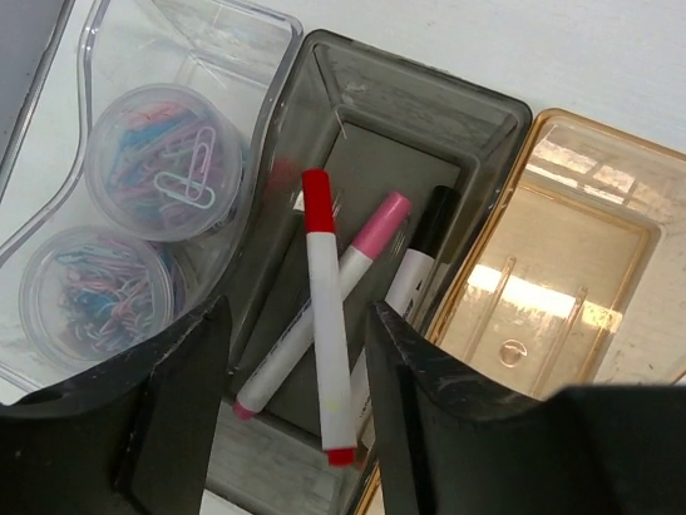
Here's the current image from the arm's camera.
Distance of the spot at column 5, row 80 relative to the spot at column 437, row 252?
(a) 25.2 centimeters (b) 48.9 centimeters
(a) 25.2 centimeters
the amber bin located at column 586, row 238 further than 10 centimeters from cam
(a) No (b) Yes
(b) Yes
The smoky grey bin located at column 423, row 75 or the spot at column 5, row 80, which one's closer?
(a) the smoky grey bin located at column 423, row 75 (b) the spot at column 5, row 80
(a) the smoky grey bin located at column 423, row 75
What depth would a depth sensor at the camera report for the spot at column 127, row 280?
(a) 18.9 centimeters (b) 11.5 centimeters (c) 7.0 centimeters (d) 4.3 centimeters
(a) 18.9 centimeters
